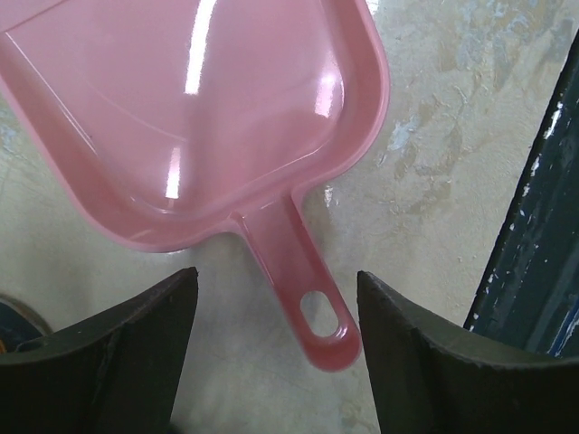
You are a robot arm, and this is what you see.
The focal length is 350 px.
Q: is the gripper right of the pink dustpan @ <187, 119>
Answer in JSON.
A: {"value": true}
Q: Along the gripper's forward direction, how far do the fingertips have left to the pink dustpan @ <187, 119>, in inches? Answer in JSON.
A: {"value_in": 2.5}
